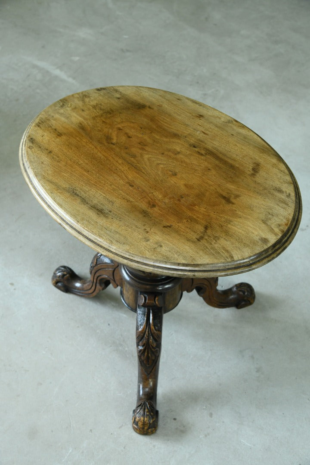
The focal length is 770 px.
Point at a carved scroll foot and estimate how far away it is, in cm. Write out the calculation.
Position in the image: (147, 361)
Endpoints: (145, 434), (150, 294)
Size in pixels = sqrt((150 - 145)**2 + (434 - 294)**2) = 140 px
Physical size ~ 36.0 cm
Distance = focal length * physical size / size in pixels = 770 * 36.0 / 140 = 198.0 cm
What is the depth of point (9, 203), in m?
2.557
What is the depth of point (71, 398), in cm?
204.5
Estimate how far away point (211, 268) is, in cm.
165.5
